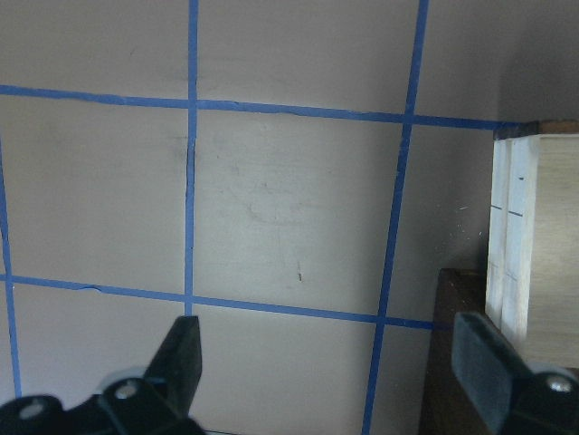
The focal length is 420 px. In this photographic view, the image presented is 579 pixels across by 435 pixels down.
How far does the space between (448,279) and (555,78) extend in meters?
0.238

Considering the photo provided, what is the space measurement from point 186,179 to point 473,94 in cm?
33.3

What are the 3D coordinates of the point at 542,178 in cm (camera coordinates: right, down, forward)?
(20.1, -3.1, 34.6)

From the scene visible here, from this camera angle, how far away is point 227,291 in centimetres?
52.6

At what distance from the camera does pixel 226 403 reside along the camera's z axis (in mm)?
563

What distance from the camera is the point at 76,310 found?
55.2 centimetres

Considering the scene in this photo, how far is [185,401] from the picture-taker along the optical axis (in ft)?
0.412

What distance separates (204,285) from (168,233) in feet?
0.257

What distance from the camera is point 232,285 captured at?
52.4 centimetres

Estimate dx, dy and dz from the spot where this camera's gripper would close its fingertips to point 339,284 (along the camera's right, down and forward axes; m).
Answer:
(0.040, 0.043, 0.351)

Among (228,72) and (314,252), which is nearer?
(228,72)

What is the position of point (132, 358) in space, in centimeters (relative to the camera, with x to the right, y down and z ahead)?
(-21.8, 18.8, 56.0)

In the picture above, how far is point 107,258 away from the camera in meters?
0.532

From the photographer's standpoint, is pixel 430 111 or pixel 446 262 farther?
pixel 446 262

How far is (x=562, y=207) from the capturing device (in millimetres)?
348

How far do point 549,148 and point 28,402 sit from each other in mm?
374

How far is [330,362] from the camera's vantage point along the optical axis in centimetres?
53.4

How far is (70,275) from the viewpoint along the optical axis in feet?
1.779

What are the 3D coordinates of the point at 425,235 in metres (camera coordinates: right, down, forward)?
(0.148, 0.022, 0.487)

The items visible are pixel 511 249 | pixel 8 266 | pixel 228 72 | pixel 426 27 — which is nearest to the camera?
pixel 511 249

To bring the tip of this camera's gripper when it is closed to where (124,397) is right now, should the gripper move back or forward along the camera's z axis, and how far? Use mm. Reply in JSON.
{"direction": "back", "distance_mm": 64}

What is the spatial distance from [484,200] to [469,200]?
0.051 feet

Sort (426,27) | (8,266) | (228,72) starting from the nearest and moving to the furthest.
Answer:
(426,27)
(228,72)
(8,266)

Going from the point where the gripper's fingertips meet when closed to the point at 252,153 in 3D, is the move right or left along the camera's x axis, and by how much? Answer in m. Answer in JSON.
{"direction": "left", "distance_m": 0.062}

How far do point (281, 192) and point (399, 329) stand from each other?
220 millimetres

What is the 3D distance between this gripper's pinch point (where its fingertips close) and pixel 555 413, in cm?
8.3

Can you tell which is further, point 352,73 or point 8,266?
point 8,266
